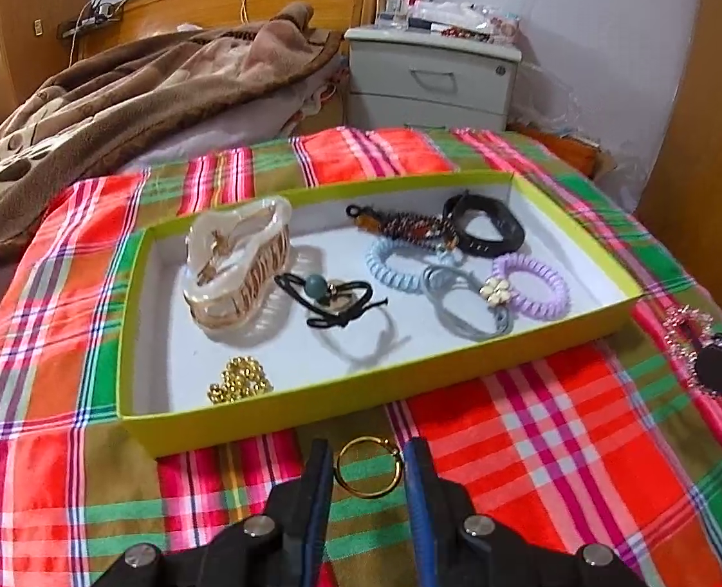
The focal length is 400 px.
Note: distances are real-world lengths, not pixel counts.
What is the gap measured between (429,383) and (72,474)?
18.1cm

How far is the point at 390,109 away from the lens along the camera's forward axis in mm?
903

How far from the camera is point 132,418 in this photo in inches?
5.10

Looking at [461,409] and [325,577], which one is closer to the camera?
[325,577]

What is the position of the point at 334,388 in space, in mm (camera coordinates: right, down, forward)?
(-11, 37, 151)

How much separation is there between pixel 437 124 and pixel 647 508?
3.033 ft

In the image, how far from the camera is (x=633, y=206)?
49.16 inches

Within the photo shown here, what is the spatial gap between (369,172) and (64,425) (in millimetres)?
297

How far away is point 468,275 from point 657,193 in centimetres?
135.0

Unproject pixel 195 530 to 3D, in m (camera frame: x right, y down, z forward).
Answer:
(-0.069, 0.095, 0.131)

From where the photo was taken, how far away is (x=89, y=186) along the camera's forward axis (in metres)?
0.337

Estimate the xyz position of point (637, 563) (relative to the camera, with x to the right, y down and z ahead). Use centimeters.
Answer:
(12.6, 11.5, 11.3)

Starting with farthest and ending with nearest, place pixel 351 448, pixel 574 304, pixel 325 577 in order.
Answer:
pixel 574 304, pixel 351 448, pixel 325 577

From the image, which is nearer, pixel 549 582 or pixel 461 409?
pixel 549 582

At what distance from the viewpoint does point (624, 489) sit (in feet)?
0.468

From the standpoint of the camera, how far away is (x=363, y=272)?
9.57 inches

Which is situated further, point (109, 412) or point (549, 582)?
point (109, 412)

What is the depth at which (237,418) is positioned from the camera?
0.147 meters

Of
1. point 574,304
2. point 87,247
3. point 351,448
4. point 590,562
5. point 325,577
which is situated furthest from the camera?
point 87,247

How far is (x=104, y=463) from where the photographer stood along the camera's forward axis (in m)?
0.146

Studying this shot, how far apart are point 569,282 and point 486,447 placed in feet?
0.470

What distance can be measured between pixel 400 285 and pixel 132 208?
25.3 cm

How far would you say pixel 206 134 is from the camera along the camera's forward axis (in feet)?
1.796
